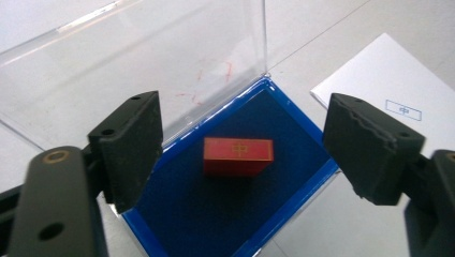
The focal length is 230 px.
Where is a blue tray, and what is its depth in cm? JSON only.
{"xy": [200, 216], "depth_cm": 13.6}
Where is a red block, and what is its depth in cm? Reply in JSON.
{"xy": [237, 157], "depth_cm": 11.0}
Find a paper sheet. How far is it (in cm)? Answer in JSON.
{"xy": [383, 77], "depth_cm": 20.3}
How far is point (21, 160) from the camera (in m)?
0.15
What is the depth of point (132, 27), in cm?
20.0
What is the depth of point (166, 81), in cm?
18.3
